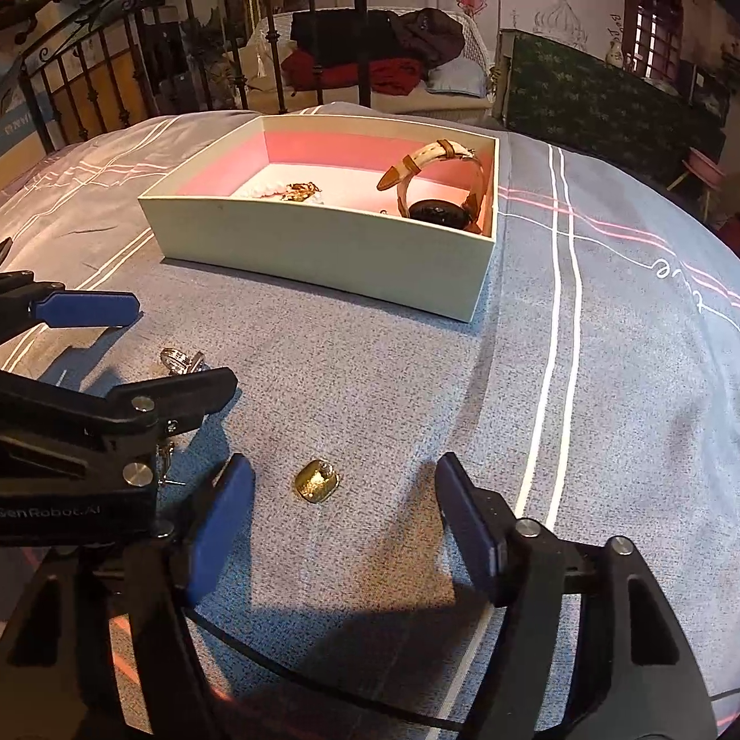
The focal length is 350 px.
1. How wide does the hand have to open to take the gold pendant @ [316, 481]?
1.5 cm
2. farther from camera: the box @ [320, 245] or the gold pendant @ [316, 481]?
The box
